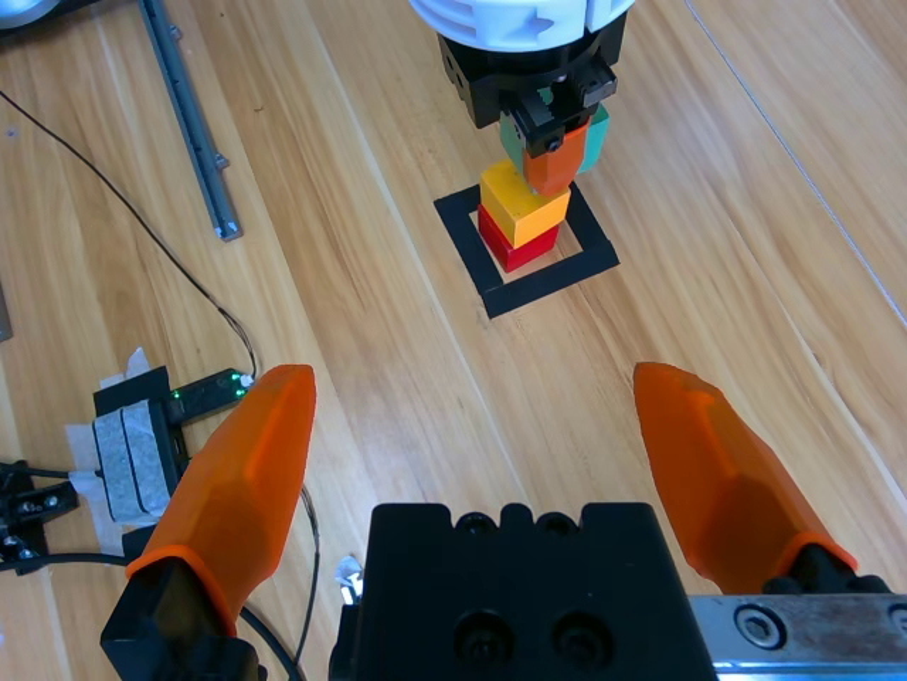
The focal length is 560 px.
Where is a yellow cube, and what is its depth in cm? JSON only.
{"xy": [525, 213], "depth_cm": 32.8}
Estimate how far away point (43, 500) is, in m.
0.37
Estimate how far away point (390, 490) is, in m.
0.37
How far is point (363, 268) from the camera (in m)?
0.41
